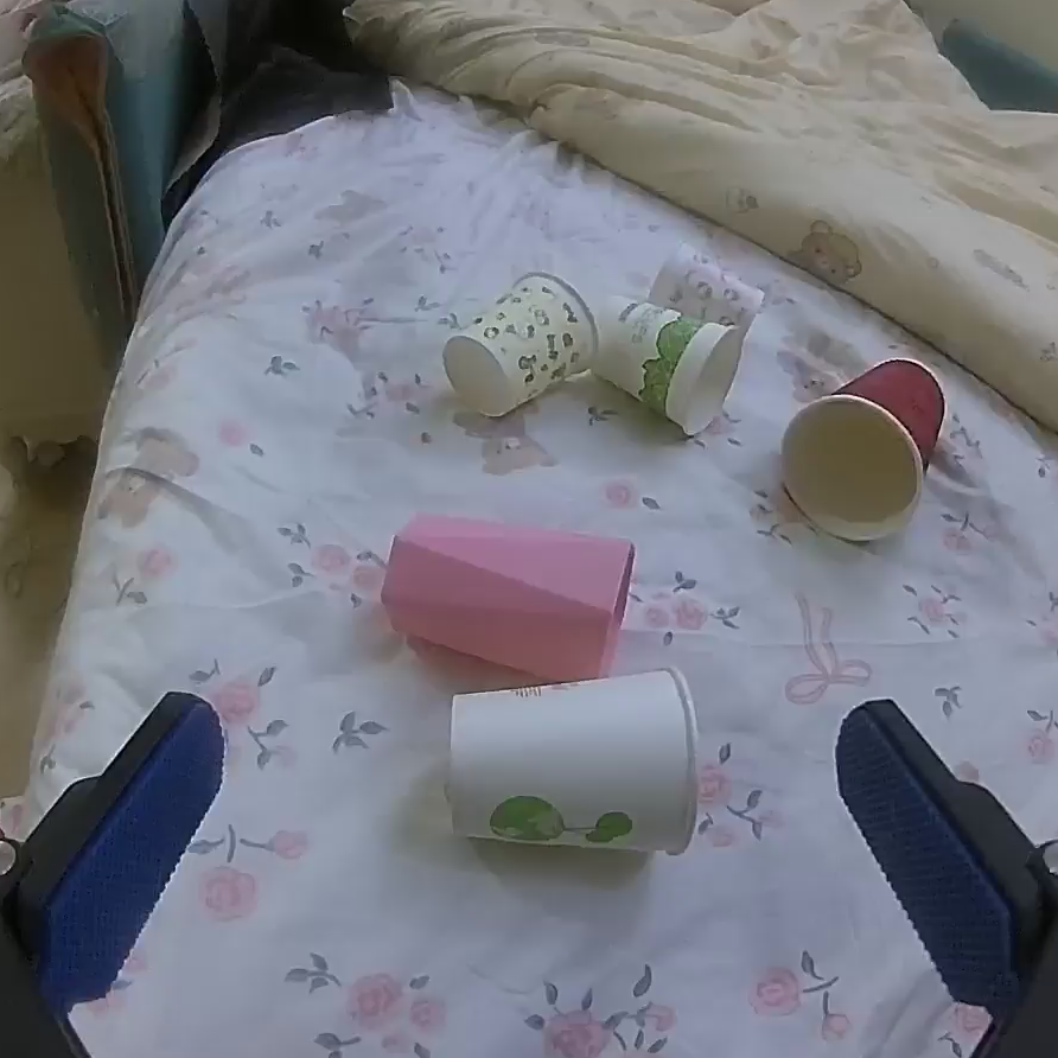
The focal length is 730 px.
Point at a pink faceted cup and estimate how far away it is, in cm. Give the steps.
Pixel: (507, 597)
Opposite edges: (495, 664), (514, 525)
Size in pixels = √((514 − 495)² + (664 − 525)²) = 140 px
Physical size ≈ 5.7 cm
Depth = focal length × physical size / size in pixels = 730 × 5.7 / 140 = 29.7 cm
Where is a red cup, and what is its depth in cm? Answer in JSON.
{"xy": [865, 448], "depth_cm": 36.9}
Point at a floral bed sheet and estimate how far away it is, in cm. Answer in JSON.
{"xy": [524, 1039], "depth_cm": 20.0}
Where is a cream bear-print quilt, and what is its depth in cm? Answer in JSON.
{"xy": [939, 126], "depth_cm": 80.3}
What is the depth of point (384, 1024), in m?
0.20
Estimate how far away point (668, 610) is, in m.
0.35
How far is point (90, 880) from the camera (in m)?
0.07
